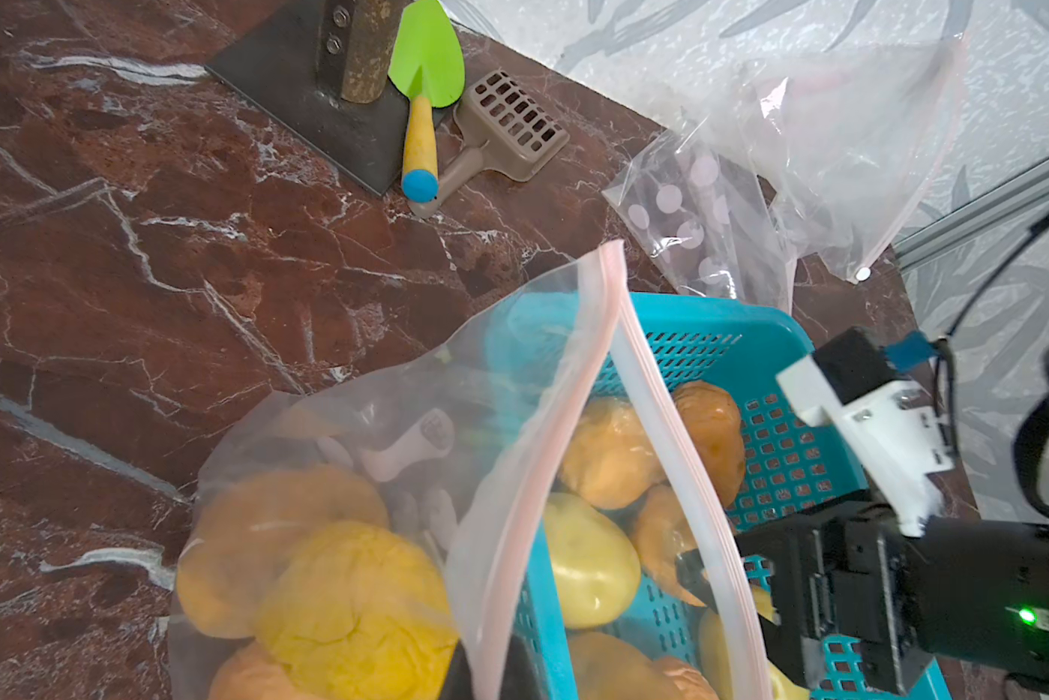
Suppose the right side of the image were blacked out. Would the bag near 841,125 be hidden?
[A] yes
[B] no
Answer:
[A] yes
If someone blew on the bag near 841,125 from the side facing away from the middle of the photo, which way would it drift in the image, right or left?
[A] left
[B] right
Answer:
[A] left
